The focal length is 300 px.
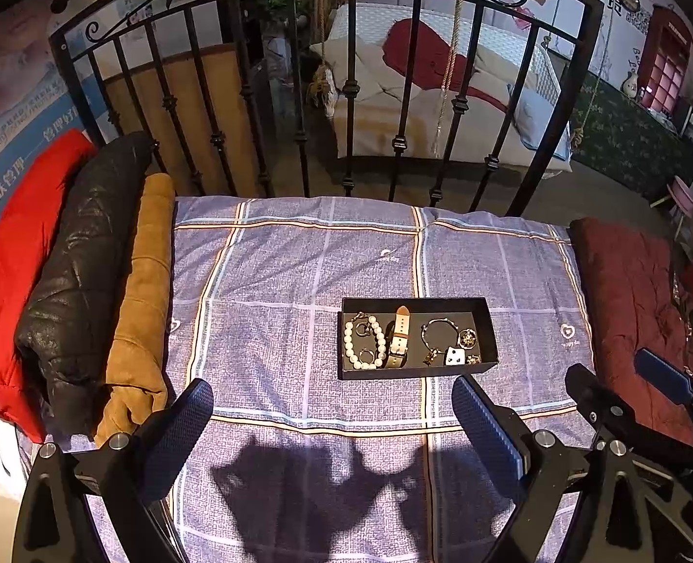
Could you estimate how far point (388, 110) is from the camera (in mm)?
1046

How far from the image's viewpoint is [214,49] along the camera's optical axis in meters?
0.46

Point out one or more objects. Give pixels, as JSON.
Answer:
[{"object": "pearl bracelet", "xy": [364, 339]}]

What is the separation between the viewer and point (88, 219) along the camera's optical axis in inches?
10.14

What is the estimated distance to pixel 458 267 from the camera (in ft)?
1.50

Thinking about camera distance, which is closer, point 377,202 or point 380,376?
point 380,376

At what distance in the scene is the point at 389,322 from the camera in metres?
0.40

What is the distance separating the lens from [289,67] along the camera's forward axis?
154.1cm

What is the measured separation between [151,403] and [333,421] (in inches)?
8.72

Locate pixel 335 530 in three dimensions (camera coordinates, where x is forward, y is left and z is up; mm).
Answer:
(241, 8, -269)

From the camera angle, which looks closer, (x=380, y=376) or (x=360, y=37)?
(x=380, y=376)

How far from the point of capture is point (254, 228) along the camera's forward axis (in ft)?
1.58

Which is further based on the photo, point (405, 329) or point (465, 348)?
point (465, 348)

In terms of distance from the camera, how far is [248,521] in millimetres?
238

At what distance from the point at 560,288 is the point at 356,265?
0.37 m

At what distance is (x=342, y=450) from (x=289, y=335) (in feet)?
0.53

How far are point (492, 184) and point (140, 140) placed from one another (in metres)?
1.53

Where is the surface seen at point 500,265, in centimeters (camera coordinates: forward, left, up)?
(45.8, -26.0, 2.8)
